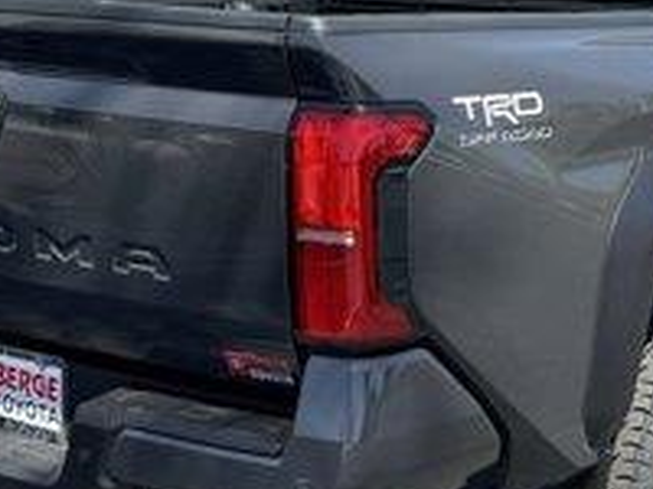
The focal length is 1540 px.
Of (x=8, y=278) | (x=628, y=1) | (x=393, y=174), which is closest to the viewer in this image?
(x=393, y=174)

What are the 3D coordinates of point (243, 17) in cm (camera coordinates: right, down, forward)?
(-13, -37, 259)

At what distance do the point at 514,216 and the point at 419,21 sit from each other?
386 mm

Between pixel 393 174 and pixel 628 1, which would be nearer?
pixel 393 174

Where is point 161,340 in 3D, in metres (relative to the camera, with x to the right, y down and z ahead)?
(-0.30, 0.18, 2.90)

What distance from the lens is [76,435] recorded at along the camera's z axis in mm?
2879

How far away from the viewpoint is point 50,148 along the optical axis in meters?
2.91

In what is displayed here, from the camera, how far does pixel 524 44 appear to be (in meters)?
2.83

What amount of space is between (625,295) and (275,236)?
0.76 metres

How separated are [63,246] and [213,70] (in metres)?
0.51

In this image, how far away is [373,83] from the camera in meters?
2.53

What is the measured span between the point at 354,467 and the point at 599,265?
0.66 meters

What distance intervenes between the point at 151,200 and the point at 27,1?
1.61 feet

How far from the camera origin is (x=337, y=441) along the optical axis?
2.59 metres

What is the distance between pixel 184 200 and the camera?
2739 mm

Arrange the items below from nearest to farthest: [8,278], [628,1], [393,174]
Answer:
1. [393,174]
2. [8,278]
3. [628,1]

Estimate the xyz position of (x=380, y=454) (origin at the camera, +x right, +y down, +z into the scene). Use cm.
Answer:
(9, 36, 263)

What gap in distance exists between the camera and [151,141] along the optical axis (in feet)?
9.04

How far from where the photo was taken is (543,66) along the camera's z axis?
9.30 ft

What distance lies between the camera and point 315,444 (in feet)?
8.55

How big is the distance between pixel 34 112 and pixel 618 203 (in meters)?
1.11

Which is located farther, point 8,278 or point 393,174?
point 8,278
